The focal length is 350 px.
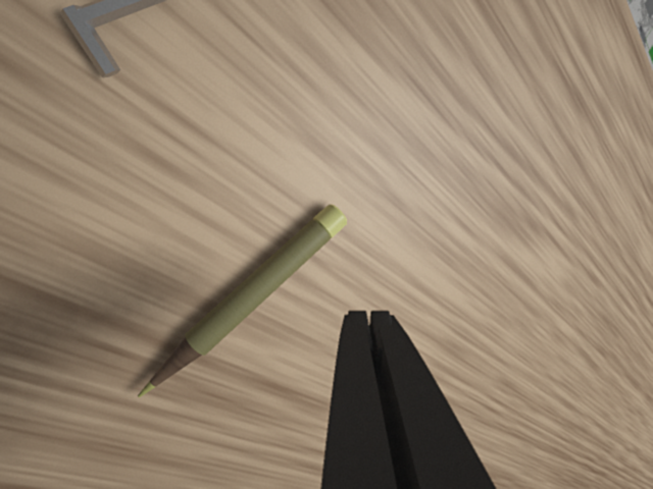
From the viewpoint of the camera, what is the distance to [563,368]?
0.318 meters

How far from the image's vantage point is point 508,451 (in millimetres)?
313

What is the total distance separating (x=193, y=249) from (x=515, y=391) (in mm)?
288

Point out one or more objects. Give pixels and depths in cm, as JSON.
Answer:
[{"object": "hex key", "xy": [96, 17], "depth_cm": 11.9}, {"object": "marker", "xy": [251, 292], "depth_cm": 15.9}]

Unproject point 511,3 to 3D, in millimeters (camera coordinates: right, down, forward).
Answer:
(105, -137, 196)

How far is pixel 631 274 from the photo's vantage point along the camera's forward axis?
1.079 ft

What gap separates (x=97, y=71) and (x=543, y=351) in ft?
1.166

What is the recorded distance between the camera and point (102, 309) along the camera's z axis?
0.146 meters

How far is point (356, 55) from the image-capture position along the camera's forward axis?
0.544ft

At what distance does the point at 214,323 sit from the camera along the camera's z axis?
15.5 cm

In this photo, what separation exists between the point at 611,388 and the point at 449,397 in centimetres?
24.5

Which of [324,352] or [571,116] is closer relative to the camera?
[324,352]

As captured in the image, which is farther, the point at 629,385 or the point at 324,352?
the point at 629,385

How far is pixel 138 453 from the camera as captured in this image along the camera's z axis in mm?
168

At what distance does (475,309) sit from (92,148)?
0.794 feet

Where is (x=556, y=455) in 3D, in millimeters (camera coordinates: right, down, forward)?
(236, 217, 355)

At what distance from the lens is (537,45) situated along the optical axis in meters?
0.212

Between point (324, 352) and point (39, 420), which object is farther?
point (324, 352)
